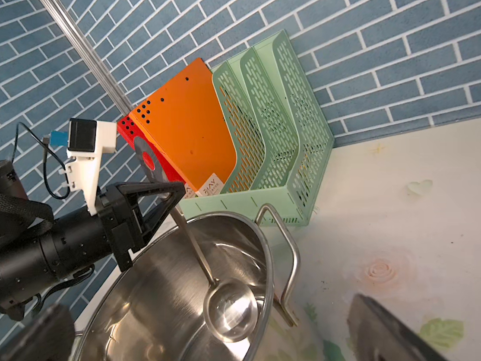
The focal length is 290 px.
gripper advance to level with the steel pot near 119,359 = 162 mm
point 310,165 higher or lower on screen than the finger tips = higher
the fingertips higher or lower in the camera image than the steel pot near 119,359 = higher
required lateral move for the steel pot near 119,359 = left
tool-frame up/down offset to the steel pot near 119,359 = 319 mm down
